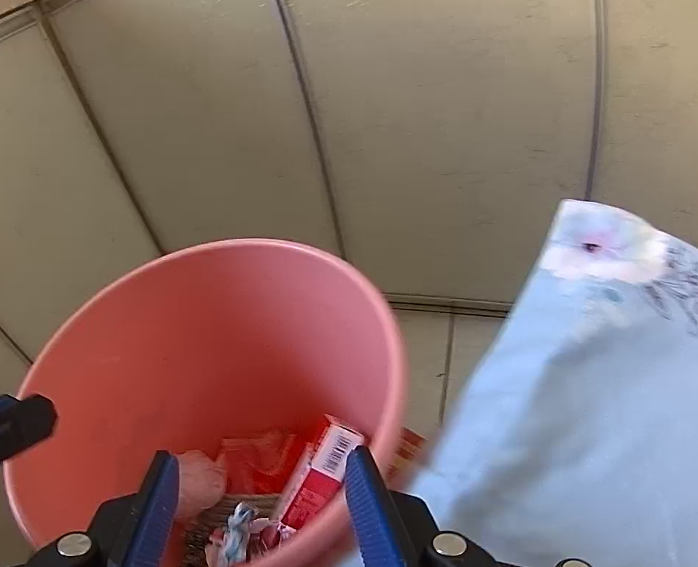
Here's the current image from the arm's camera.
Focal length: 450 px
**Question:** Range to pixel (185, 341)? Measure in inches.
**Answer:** 12.2 in.

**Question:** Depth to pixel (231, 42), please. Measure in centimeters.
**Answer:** 54.4 cm.

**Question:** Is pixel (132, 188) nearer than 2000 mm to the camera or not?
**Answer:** Yep.

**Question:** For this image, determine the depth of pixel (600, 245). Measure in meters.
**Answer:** 0.241 m.

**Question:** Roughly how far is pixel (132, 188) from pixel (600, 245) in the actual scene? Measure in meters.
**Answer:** 0.771 m.

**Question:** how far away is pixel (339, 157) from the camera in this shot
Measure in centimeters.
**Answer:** 65.1 cm.

